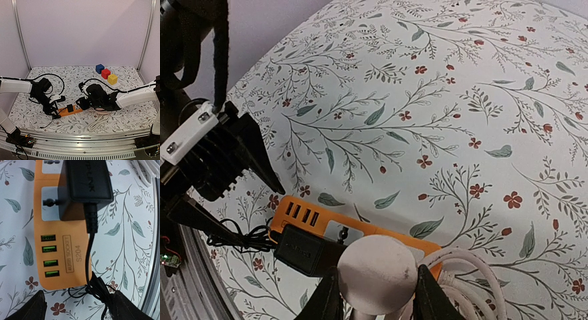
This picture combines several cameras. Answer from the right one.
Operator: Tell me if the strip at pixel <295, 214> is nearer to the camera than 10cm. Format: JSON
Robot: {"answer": false}
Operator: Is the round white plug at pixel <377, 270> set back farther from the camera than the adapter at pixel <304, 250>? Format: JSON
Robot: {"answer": false}
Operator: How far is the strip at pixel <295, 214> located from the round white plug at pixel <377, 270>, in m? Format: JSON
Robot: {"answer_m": 0.137}
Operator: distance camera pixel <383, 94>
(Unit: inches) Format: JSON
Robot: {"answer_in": 11.0}
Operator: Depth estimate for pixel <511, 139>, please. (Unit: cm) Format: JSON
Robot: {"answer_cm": 20.2}
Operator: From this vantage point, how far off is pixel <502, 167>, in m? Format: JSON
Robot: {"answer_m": 0.192}
